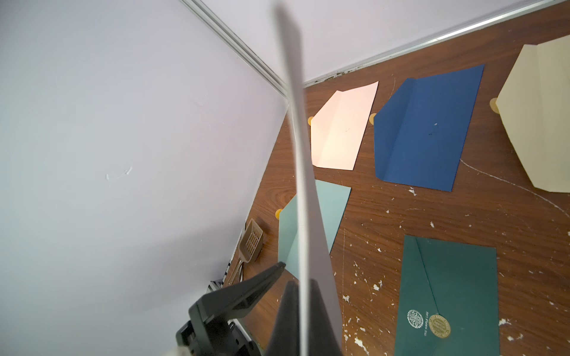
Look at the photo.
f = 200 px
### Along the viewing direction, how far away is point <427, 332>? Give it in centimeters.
28 cm

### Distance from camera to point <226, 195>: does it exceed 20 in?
Yes

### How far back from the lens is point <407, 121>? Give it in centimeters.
42 cm

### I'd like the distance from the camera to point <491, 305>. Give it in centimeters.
25 cm

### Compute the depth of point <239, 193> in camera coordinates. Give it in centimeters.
73 cm

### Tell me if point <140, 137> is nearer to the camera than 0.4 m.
No

